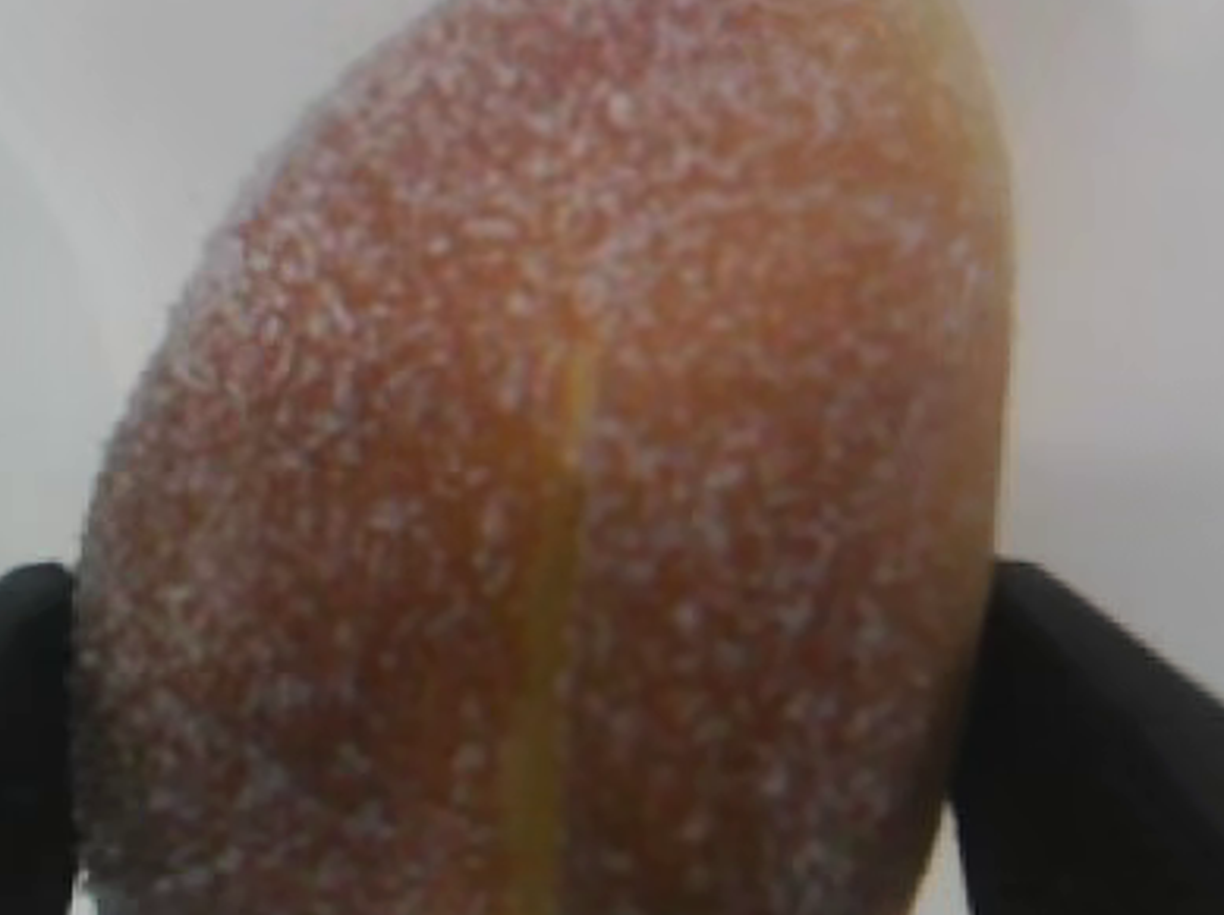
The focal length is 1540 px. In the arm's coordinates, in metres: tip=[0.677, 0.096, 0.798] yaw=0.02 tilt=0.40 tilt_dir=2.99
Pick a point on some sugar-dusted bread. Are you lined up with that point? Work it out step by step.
Sugar-dusted bread: at (555, 514)
Where the gripper would land: (524, 676)
Gap right in the picture: about 0.012 m
Gap up in the picture: about 0.027 m
Picture right, in the arm's axes = (cos(yaw), sin(yaw)) = (cos(0.02), sin(0.02)) = (1.000, 0.020)
Picture up, in the arm's axes = (-sin(yaw), cos(yaw)) = (-0.020, 1.000)
Move = gap right * picture right + gap up * picture up = 0.012 * (1.000, 0.020) + 0.027 * (-0.020, 1.000) = (0.011, 0.027) m
Goal = tip + move = (0.677, 0.096) + (0.011, 0.027) = (0.688, 0.123) m
Distance to move = sqrt(0.011^2 + 0.027^2) = 0.029 m
Lined up (within 0.02 m)? 0.029 >= 0.02, so no
